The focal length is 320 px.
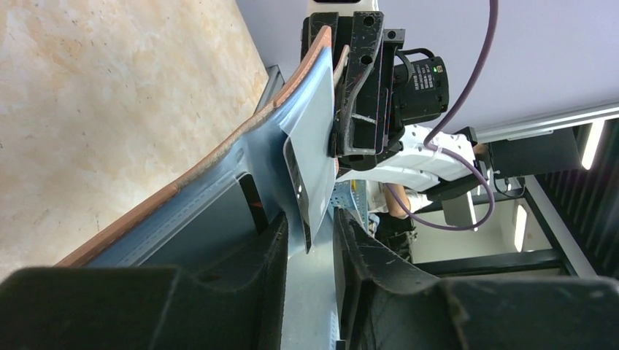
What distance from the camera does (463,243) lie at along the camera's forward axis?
4.968 meters

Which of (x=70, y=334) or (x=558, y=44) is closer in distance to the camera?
(x=70, y=334)

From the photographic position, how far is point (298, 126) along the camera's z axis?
128 millimetres

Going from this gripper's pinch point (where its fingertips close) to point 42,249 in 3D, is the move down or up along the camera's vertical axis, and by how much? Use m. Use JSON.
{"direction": "down", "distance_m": 0.029}

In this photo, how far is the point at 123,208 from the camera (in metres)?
0.264

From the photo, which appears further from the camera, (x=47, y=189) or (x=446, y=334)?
(x=47, y=189)

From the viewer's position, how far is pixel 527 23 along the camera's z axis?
59.0 centimetres

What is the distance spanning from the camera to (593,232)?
3366 millimetres

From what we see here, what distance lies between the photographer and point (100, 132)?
25.6 centimetres

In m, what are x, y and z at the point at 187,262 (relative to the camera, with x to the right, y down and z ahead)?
(-0.040, 0.027, 0.098)

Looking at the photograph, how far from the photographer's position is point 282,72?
0.720 m

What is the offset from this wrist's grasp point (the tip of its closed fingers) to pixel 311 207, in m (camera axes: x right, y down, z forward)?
(-0.002, -0.003, 0.005)

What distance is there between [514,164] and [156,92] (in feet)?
2.944

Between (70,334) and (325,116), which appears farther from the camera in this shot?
(325,116)

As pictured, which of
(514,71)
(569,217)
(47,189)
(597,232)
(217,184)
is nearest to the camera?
(217,184)

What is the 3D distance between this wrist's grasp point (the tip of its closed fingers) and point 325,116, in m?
0.049

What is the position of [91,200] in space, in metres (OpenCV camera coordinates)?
(-0.170, 0.020, 0.238)

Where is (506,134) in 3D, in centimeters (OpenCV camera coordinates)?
(46.9, -9.9, 76.3)

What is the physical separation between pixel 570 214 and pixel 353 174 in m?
4.423

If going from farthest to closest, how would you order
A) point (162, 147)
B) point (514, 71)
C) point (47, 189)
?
point (514, 71)
point (162, 147)
point (47, 189)

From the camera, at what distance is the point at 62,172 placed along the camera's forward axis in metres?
0.221

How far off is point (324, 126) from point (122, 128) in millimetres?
212

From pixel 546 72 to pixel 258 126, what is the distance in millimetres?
769

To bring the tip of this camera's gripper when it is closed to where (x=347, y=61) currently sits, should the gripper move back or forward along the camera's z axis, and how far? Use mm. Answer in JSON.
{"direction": "forward", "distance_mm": 60}

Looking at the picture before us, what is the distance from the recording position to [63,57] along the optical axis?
23.7cm

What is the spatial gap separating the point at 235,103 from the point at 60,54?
266 mm

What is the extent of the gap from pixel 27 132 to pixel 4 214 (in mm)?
55
